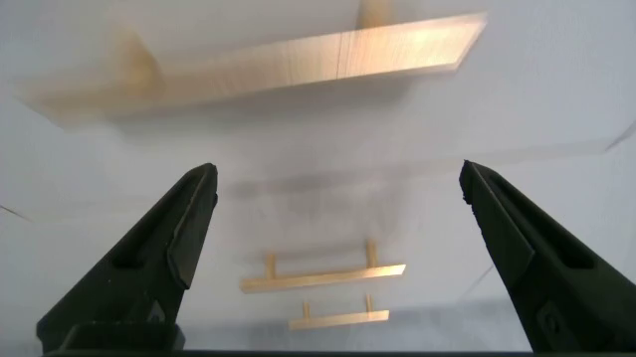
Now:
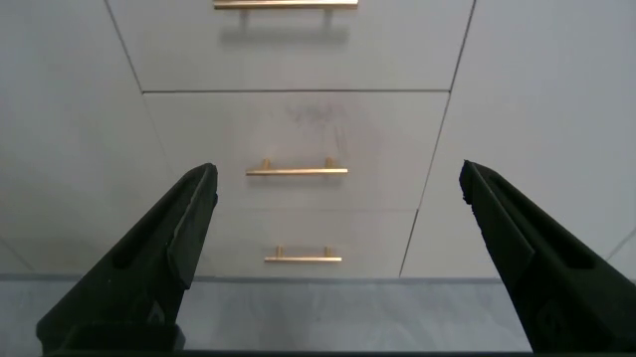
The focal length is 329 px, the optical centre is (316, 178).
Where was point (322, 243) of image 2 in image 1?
[363, 299]
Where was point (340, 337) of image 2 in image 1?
out of view
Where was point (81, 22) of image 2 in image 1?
out of view
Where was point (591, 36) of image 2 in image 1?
out of view
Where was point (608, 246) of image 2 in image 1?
out of view
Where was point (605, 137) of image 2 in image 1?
out of view
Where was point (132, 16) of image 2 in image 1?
out of view
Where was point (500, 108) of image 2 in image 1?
out of view
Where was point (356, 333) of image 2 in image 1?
out of view
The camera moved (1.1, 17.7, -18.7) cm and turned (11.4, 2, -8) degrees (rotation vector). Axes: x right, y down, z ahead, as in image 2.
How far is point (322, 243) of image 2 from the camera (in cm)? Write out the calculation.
Same point in image 1: (363, 299)
Lens distortion: small
Without the rotation = (363, 299) rotated by (-11.4, -2, 8) degrees = (332, 385)
Shift in y = 385 - 243 = 142 px
Pixels from centre = 385 - 178 = 207 px
Depth = (focal length * move down - pixels from centre * move ahead) / shift = (329 * 17.7 - 207 * (-18.7)) / 142 = (5823.3 - (-3870.9)) / 142 = 9694.2 / 142 = 68.3 cm
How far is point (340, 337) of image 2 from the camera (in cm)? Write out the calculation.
Same point in image 1: out of view, so can't triangulate
Estimated depth: about 75.0 cm
